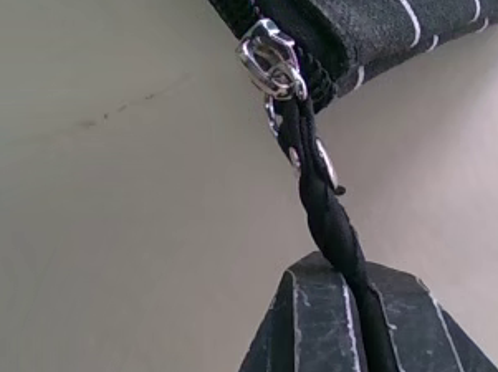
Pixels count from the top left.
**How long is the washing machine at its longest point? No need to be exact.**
no washing machine visible

**Where in the image do you see the zipper pull strap, and how far from the camera (in mm)?**
[325, 212], 89mm

**Give me the range from the camera to the metal slider. No need to be exact.**
100mm

